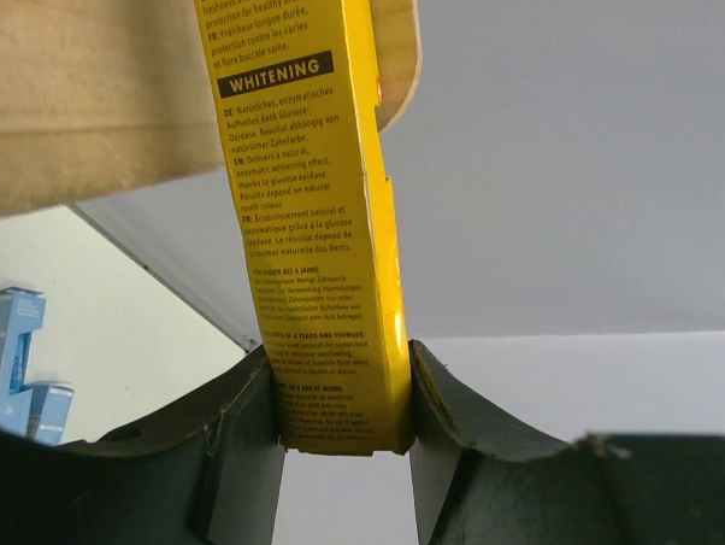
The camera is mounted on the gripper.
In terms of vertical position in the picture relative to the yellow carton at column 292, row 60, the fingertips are further down.
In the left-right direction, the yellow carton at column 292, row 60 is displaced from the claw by 1 centimetre left.
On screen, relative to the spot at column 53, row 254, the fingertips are lower.
